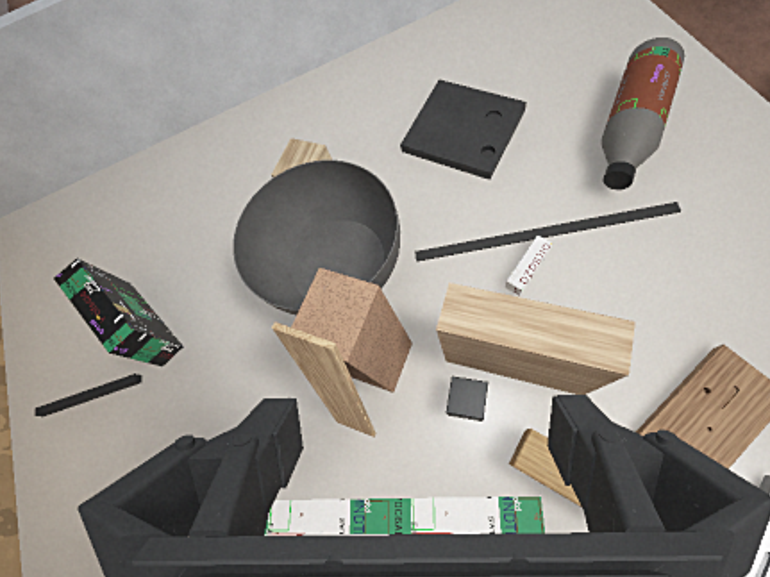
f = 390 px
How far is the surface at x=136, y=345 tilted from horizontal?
90 degrees.
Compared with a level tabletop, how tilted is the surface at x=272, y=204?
80 degrees.
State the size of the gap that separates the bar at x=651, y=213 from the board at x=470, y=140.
8 centimetres.
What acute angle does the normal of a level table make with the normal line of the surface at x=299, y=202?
67 degrees.
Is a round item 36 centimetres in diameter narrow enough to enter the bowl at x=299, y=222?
No.
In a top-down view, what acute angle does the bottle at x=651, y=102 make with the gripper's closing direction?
67 degrees.
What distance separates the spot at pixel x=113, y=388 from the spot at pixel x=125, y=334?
10 centimetres.
